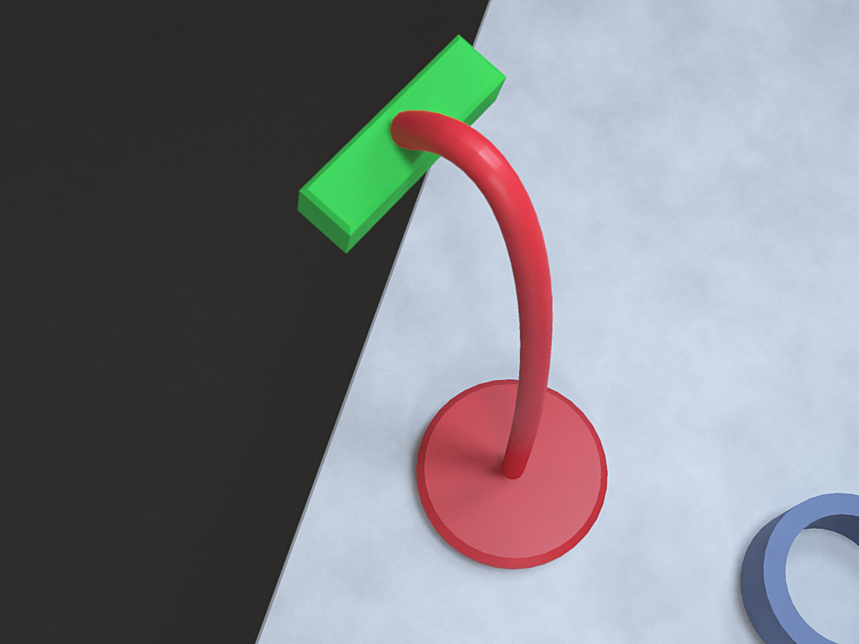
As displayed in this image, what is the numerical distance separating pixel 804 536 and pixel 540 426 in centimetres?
18.0

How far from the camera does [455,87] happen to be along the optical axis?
0.411 m

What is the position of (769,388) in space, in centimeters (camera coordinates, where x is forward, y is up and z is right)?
(71.8, -4.5, 22.6)

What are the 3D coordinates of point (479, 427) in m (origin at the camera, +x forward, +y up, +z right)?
(0.688, -0.067, 0.032)

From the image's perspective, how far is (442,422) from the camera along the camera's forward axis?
689mm

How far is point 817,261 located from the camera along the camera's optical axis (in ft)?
2.467

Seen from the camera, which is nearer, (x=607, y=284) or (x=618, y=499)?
(x=618, y=499)

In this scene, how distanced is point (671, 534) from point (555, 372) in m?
0.128

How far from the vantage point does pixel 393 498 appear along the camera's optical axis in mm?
689

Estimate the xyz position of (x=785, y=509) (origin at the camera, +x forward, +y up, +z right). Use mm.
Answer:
(690, -120, 227)

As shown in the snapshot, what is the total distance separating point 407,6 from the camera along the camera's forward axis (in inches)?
73.39

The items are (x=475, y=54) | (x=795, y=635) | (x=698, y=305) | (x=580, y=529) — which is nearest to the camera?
(x=475, y=54)

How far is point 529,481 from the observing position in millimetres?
676

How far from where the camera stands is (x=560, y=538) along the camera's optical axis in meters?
0.664

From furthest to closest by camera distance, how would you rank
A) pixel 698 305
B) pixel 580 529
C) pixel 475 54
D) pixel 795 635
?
1. pixel 698 305
2. pixel 580 529
3. pixel 795 635
4. pixel 475 54

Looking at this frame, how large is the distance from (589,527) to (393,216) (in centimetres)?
110.2

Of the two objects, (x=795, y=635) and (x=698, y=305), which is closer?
(x=795, y=635)

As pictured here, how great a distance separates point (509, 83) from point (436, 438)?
281 mm

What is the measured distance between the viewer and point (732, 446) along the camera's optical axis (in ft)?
2.310

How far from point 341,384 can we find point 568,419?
956mm

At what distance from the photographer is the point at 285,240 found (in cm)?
170.3

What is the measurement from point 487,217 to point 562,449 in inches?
7.02

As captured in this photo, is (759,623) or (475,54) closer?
(475,54)
